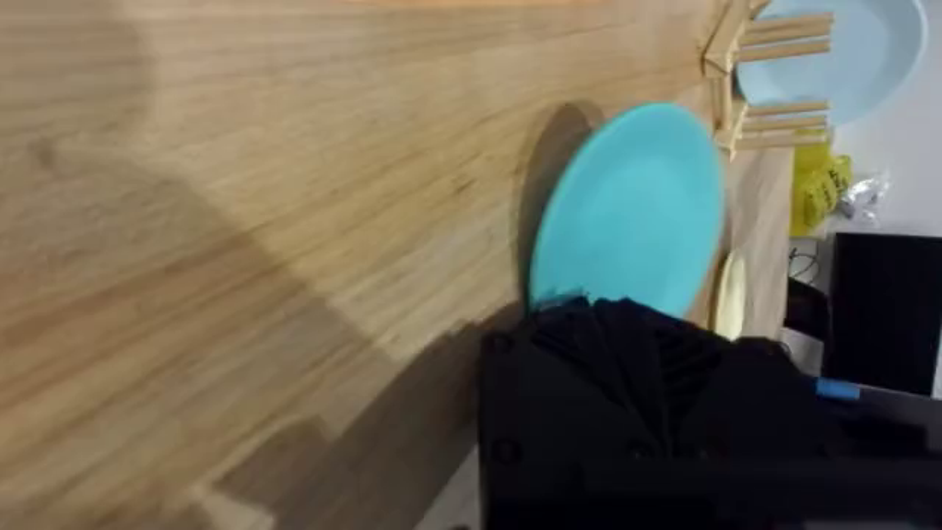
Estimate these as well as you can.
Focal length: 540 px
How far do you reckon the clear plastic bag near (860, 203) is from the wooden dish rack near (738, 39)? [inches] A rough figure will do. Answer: 88
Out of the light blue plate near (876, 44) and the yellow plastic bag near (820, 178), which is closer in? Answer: light blue plate
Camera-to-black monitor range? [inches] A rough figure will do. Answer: 82
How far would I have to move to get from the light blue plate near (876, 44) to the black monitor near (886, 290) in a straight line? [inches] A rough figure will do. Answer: 86
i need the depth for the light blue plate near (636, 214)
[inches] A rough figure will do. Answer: 7
